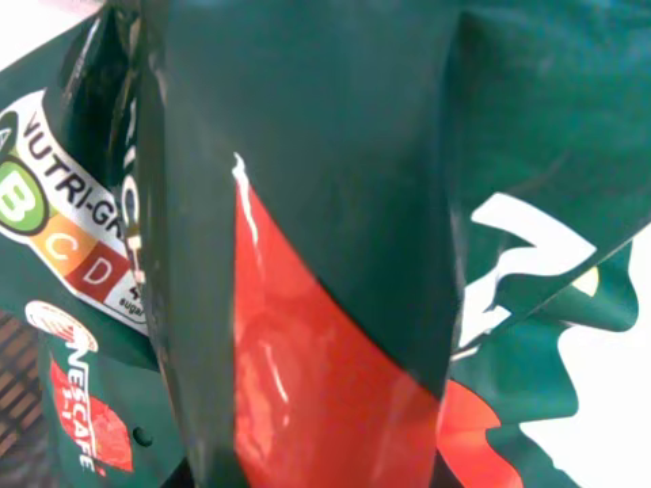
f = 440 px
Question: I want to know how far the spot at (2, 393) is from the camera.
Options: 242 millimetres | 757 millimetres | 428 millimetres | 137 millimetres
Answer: 428 millimetres

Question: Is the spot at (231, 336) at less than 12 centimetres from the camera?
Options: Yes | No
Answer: Yes

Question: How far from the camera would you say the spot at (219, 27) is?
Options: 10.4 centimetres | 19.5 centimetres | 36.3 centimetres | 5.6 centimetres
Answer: 5.6 centimetres

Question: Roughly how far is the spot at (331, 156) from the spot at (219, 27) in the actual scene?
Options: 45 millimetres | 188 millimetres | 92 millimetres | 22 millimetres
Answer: 22 millimetres

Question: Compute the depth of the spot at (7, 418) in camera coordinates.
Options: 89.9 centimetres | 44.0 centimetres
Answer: 44.0 centimetres

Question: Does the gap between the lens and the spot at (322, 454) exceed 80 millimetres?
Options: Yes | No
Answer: No

